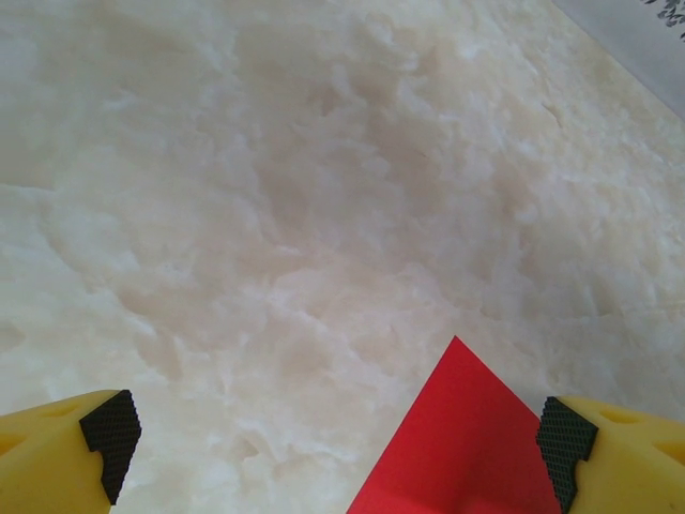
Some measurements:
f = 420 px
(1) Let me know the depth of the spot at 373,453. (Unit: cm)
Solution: 24.3
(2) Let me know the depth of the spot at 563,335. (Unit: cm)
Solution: 32.2
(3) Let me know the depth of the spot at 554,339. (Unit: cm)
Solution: 31.7
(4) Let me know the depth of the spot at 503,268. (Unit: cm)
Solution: 30.8
